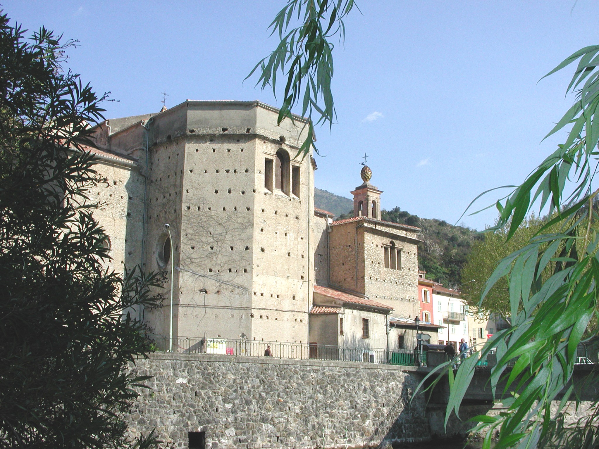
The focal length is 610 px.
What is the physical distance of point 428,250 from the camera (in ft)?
257

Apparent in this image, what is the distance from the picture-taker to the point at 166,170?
2611 cm

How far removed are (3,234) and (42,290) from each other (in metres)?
1.02

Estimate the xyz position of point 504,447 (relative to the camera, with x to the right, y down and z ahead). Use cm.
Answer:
(106, 116, 318)

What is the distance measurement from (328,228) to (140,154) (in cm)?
1214

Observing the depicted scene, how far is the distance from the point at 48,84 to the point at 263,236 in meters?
16.2

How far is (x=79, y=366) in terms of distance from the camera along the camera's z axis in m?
7.89

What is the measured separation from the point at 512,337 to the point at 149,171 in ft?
81.9

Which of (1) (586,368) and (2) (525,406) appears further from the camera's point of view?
(1) (586,368)

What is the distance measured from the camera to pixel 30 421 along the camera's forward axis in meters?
7.36

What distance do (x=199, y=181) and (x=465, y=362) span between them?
2245 cm

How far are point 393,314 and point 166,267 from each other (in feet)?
45.2

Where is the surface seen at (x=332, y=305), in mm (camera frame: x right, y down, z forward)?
(1513, 3655, 27672)

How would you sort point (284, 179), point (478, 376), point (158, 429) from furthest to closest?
point (284, 179), point (478, 376), point (158, 429)

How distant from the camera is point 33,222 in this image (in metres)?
8.71

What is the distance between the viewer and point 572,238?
386 centimetres

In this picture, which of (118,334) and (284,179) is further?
(284,179)

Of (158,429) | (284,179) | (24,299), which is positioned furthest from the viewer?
(284,179)

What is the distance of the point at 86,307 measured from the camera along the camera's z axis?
8625 millimetres

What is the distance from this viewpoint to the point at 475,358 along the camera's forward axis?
3406 mm

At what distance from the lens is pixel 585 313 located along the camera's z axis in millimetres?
3094

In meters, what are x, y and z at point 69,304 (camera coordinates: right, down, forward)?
(-3.13, 1.08, 8.32)

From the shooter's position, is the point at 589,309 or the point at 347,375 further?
the point at 347,375
